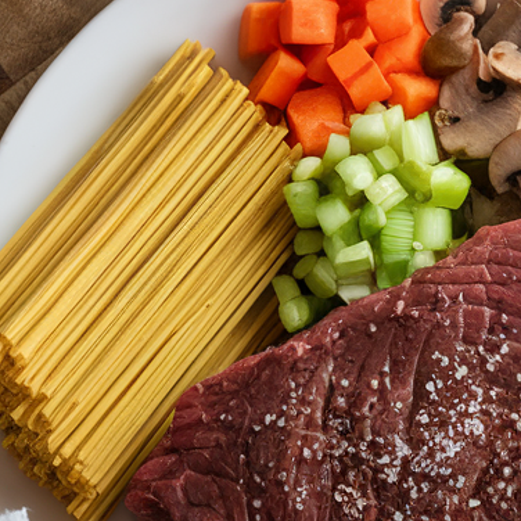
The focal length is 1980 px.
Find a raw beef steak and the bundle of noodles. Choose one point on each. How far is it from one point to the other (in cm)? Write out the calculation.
Raw beef steak: pixel (462, 464), depth: about 55.6 cm
Bundle of noodles: pixel (129, 286), depth: about 59.1 cm
Offset across the image: about 11.1 cm
Depth offset = 59.1 - 55.6 = 3.5 cm
Distance = sqrt(offset across the image^2 + depth offset^2) = sqrt(11.1^2 + 3.5^2) = 11.6 cm
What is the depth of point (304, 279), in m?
0.617
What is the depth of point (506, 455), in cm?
55.6
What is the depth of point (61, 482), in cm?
58.4
